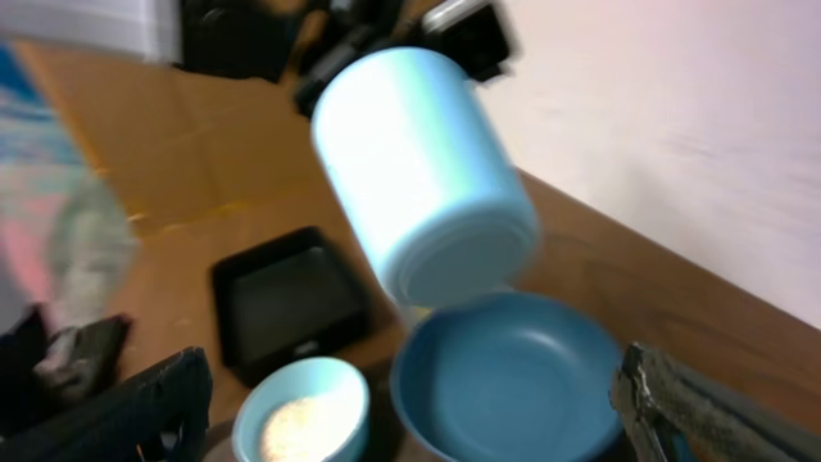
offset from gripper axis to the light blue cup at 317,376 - left: 9.1 cm, down: 23.8 cm
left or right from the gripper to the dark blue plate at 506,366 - right
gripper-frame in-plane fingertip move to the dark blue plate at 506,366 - right: 10.2 cm, down: 23.9 cm
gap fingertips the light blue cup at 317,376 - 35.5 cm
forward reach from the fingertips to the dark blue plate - 26.4 cm
